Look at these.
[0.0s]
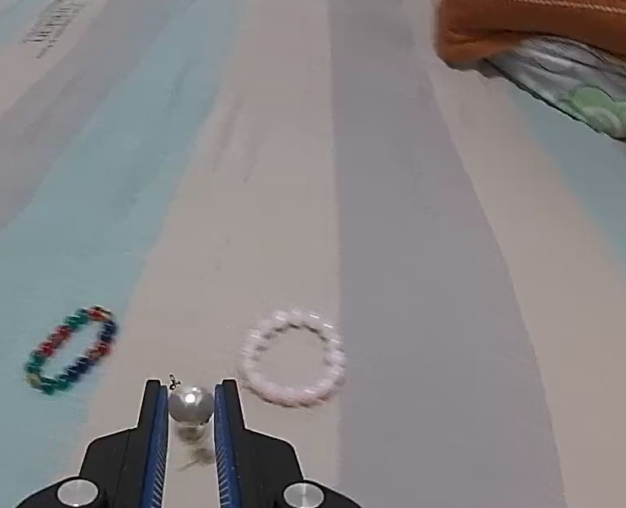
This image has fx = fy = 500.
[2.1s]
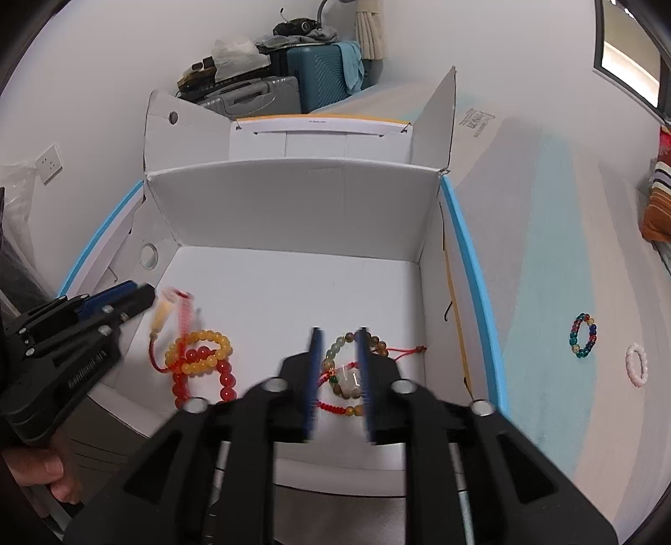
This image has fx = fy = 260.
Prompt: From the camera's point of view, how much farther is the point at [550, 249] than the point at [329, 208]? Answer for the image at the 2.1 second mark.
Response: 6.8 cm.

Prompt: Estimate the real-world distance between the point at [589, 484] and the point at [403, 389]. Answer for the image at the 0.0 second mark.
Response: 14.7 cm.

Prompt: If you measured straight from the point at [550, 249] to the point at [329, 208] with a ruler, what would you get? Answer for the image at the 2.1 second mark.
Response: 35.5 cm.

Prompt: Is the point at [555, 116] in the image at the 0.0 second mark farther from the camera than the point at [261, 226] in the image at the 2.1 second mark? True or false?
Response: True.

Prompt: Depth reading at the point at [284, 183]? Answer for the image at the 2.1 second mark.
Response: 23.4 cm.

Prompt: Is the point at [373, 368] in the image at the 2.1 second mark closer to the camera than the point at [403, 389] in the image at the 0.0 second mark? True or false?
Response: True.

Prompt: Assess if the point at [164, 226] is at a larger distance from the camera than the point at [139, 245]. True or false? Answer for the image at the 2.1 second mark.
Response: True.

